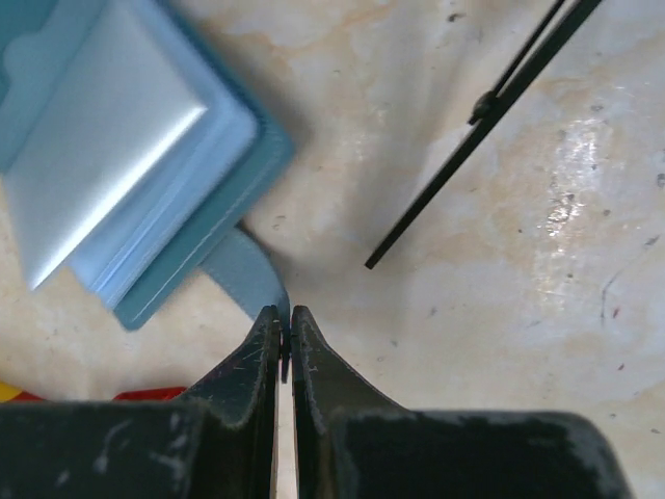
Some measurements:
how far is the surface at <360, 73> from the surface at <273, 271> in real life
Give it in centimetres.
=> about 7.3 centimetres
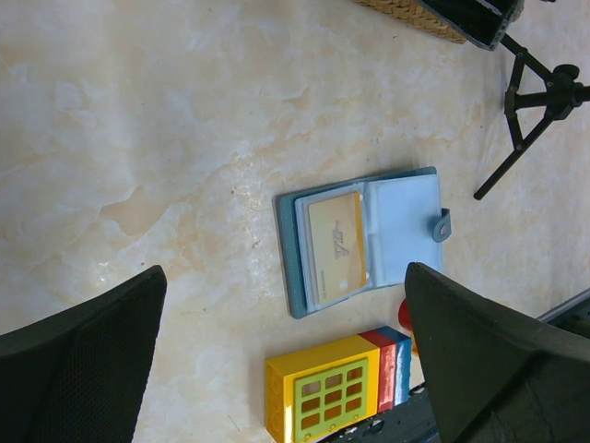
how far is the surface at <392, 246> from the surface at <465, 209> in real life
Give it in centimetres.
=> about 12.5 centimetres
